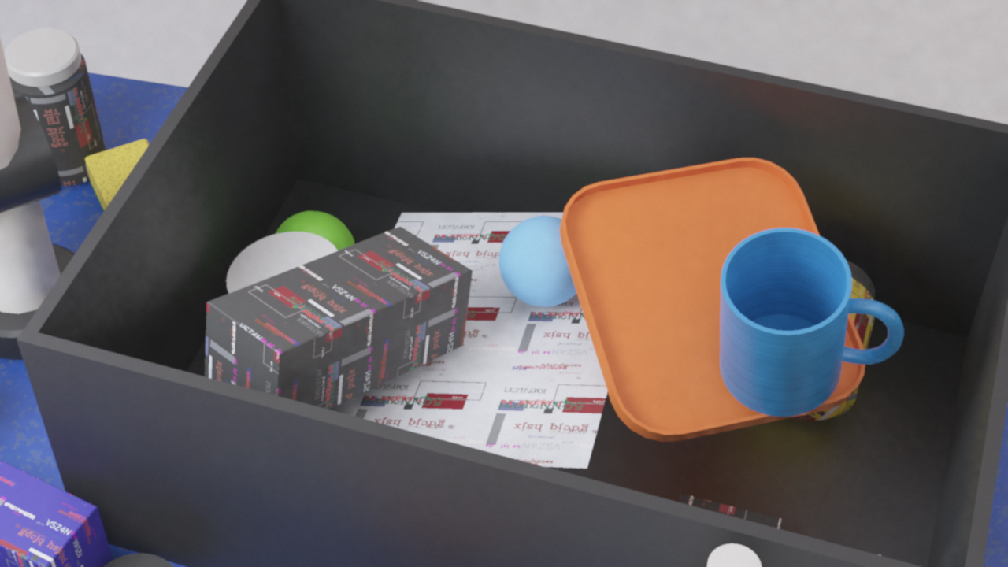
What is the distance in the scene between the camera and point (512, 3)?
277.0 cm

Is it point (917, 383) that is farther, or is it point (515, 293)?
point (917, 383)

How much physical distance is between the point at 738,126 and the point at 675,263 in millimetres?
135

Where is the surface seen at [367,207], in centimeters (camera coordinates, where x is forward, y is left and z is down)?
(144.0, 11.7, -6.5)

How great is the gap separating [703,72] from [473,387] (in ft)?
0.96

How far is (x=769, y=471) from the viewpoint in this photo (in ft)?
4.12

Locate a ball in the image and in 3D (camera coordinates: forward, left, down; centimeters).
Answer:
[536, 263], at (119.3, -2.3, -1.4)

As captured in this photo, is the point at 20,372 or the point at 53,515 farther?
the point at 20,372

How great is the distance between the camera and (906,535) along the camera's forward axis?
1219mm

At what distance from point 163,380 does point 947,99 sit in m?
1.86

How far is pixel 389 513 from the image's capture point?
3.490 feet

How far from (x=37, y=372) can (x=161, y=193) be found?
0.18 metres

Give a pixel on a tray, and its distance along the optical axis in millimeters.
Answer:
[671, 287], 1187 millimeters

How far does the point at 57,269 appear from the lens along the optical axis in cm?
133.0

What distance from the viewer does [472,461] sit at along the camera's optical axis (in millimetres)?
994

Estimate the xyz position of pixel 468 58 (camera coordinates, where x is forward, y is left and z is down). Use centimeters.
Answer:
(129.9, 2.7, -17.4)

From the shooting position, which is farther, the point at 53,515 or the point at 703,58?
the point at 703,58

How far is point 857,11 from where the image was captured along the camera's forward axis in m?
2.76

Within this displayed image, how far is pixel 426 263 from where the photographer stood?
117.9 cm
